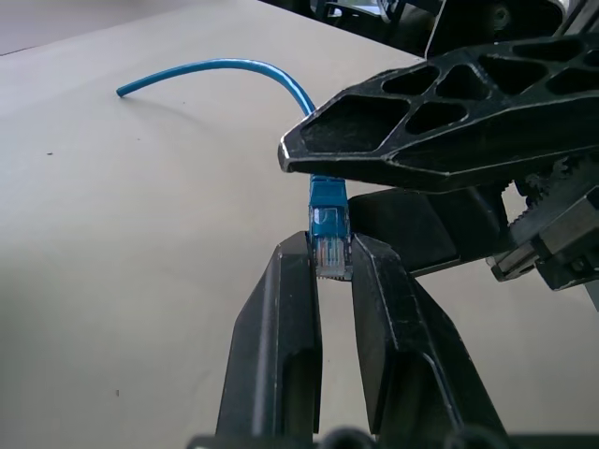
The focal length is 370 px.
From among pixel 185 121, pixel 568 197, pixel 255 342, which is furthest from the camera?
pixel 185 121

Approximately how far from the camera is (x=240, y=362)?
61 mm

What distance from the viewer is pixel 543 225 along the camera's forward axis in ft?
0.33

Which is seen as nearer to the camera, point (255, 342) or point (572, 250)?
point (255, 342)

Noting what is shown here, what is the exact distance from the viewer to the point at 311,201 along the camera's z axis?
0.10m

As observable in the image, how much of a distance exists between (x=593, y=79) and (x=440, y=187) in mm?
37

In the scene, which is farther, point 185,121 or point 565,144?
point 185,121

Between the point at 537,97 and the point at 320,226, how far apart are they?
0.179 ft

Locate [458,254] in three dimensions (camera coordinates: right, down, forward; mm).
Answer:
(47, 9, 110)

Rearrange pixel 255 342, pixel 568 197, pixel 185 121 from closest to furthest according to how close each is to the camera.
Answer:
pixel 255 342 < pixel 568 197 < pixel 185 121

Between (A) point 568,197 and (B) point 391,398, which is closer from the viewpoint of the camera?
(B) point 391,398

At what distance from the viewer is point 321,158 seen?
0.07 metres

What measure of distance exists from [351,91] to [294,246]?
3.7 cm

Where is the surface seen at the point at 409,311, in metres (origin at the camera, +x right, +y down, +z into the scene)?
(0.019, 0.015, 0.065)

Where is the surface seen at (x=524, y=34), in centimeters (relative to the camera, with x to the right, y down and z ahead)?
(6.8, -5.8, 11.0)

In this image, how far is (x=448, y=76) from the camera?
0.238ft

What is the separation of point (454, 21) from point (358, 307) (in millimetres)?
98

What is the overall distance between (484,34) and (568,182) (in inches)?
2.27

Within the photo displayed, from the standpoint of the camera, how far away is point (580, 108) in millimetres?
65

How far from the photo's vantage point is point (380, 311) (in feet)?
0.21

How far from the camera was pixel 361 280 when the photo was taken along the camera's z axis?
0.267 ft

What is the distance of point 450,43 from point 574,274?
8.1cm

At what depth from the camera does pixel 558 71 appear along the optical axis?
7.0 centimetres
